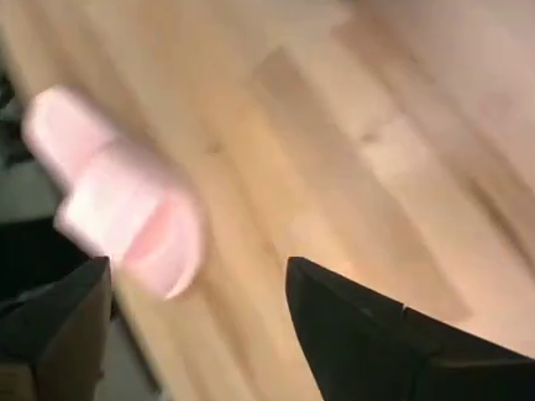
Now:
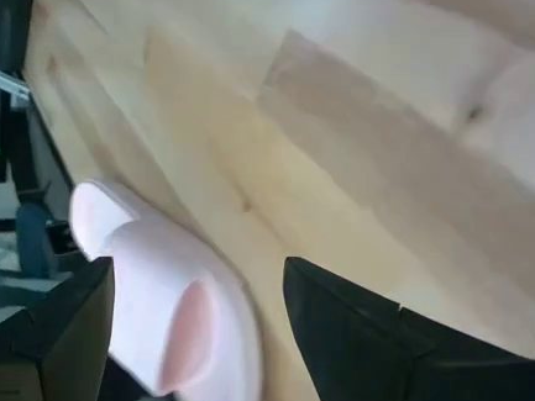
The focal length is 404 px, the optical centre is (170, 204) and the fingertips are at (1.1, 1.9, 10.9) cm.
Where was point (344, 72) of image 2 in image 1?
[309, 88]
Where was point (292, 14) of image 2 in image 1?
[285, 31]
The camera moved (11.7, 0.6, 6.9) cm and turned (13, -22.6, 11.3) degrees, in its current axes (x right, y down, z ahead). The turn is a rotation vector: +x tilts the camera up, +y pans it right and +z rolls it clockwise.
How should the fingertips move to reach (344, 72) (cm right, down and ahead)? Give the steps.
Same point in image 1: (309, 88)
Lens distortion: small
Corrected for the turn = (309, 88) rotated by (-13, 22.6, -11.3) degrees = (489, 121)
Shift in x = 489 - 344 = 145 px
Pixels from centre = 489 - 170 = 319 px
Depth = (focal length * move right - pixels from centre * move ahead) / shift = (404 * 11.7 - 319 * 6.9) / 145 = (4726.8 - 2201.1) / 145 = 2525.7 / 145 = 17.4 cm
Right of the camera = (x - centre x) * depth / focal length = (344 - 170) * 17.4 / 404 = 7.5 cm
Down from the camera = (y - centre y) * depth / focal length = (72 - 204) * 17.4 / 404 = -5.7 cm
From the fingertips = (right, down, depth) - fingertips = (7.5, -5.7, 17.4) - (1.1, 1.9, 10.9) = (6.4, -7.6, 6.5) cm
Between the fingers? no
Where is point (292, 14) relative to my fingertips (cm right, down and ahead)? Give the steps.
Same point in image 1: (285, 31)
Lens distortion: small
Corrected for the turn = (285, 31) rotated by (-13, 22.6, -11.3) degrees = (435, 72)
Shift in x = 435 - 292 = 143 px
Pixels from centre = 435 - 170 = 265 px
Depth = (focal length * move right - pixels from centre * move ahead) / shift = (404 * 11.7 - 265 * 6.9) / 143 = (4726.8 - 1828.5) / 143 = 2898.3 / 143 = 20.3 cm
Right of the camera: about 6.2 cm
Down from the camera: about -9.7 cm
From the fingertips = (right, down, depth) - fingertips = (6.2, -9.7, 20.3) - (1.1, 1.9, 10.9) = (5.1, -11.6, 9.4) cm
Between the fingers? no
